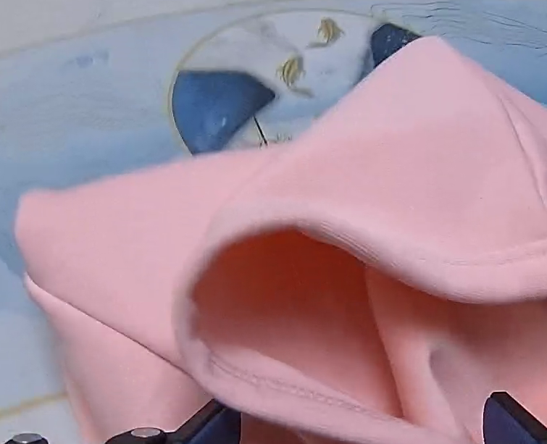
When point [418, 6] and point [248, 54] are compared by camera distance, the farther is point [418, 6].
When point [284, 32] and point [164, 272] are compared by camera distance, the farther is point [284, 32].
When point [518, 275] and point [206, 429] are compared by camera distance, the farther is point [518, 275].
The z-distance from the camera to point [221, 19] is 43 cm.
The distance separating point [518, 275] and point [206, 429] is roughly 9 cm.
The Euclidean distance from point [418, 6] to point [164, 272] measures 42 cm.
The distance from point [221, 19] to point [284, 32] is 5 cm.
